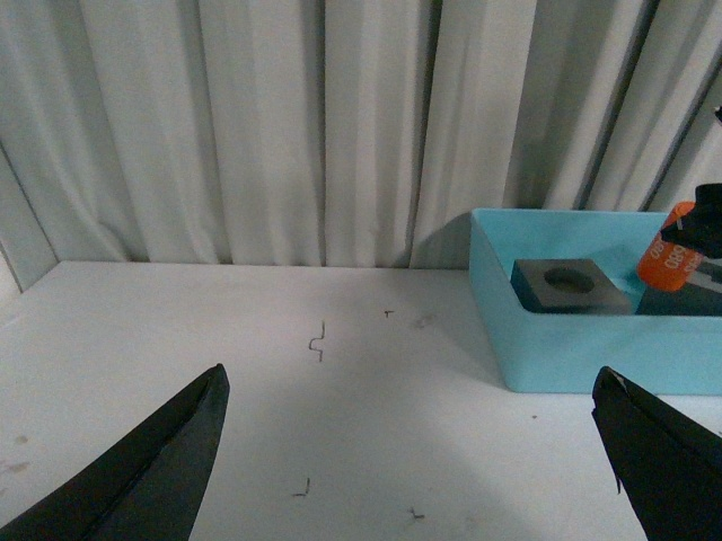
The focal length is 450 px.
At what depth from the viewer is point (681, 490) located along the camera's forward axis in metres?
0.08

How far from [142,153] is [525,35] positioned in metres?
0.46

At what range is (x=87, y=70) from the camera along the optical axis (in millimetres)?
510

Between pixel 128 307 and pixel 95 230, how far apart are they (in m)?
0.14

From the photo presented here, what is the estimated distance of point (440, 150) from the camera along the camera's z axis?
1.751 feet

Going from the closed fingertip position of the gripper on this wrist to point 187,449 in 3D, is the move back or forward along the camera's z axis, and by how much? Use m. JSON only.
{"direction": "back", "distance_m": 0.020}

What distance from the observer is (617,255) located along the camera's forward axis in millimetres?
612

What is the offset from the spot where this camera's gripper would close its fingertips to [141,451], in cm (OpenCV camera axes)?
(-4.4, 0.7, -2.9)

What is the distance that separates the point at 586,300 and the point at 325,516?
30.9 cm

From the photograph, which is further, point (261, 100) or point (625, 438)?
point (261, 100)

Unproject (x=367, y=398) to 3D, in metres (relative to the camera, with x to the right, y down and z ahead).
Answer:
(0.006, 0.119, 0.441)

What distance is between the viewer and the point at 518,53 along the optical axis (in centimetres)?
47.6

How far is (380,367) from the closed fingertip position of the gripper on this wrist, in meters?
0.38

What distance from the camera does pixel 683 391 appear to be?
44.3 cm

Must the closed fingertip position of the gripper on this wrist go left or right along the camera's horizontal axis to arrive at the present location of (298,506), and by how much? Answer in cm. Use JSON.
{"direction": "left", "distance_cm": 5.7}

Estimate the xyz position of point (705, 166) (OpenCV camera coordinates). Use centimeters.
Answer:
(42.7, -13.8, 55.2)

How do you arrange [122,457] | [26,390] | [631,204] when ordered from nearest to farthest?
[122,457]
[26,390]
[631,204]

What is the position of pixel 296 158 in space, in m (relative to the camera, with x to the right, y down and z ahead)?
(-0.079, -0.146, 0.553)

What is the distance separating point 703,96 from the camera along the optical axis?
0.51m

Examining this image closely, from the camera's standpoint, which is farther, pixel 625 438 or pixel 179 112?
pixel 179 112

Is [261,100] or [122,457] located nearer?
[122,457]

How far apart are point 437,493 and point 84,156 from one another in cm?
56.2

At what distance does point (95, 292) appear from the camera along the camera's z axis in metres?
0.59

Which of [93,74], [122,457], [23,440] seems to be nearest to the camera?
[122,457]

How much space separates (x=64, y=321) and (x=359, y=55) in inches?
18.05

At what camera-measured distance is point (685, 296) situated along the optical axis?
18.83 inches

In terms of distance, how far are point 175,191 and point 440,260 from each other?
367 mm
